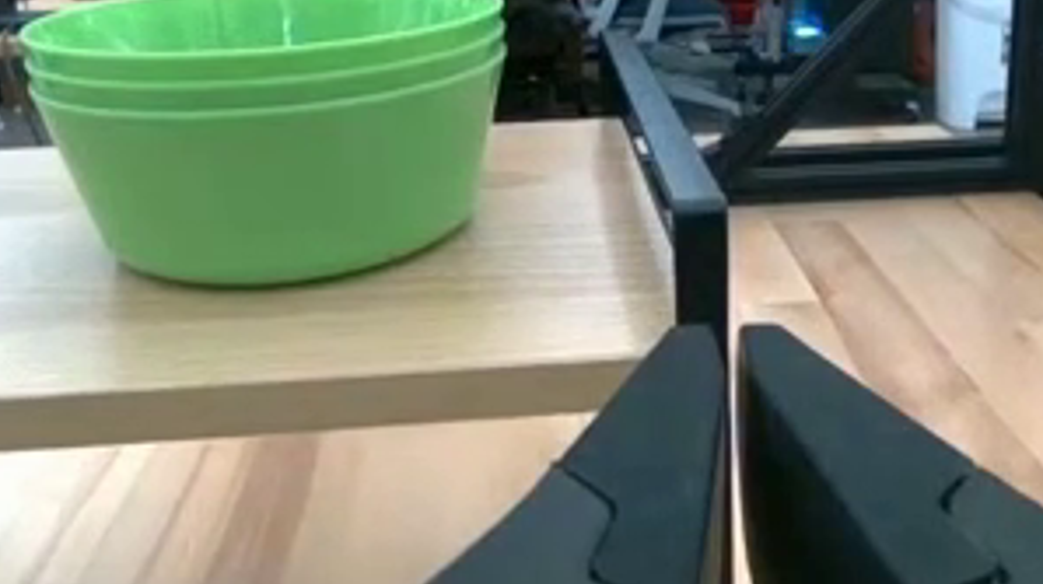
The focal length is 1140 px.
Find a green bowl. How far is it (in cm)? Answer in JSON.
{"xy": [250, 197], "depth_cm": 24.9}
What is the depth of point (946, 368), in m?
0.541
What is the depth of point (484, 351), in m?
0.236
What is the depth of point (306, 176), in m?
0.249
